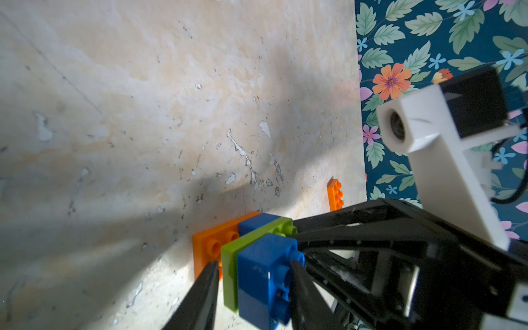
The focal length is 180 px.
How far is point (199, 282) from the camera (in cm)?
7.3
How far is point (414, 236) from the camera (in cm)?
10.1
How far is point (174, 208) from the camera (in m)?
0.11
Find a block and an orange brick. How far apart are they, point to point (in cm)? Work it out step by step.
Block: pixel (263, 260), depth ≈ 8.2 cm
Orange brick: pixel (334, 187), depth ≈ 30.1 cm
Gap in the image plane ≈ 12.6 cm
Depth gap = 30.1 - 8.2 = 21.9 cm
Distance = sqrt(gap in the image plane^2 + depth gap^2) = sqrt(12.6^2 + 21.9^2) = 25.3 cm
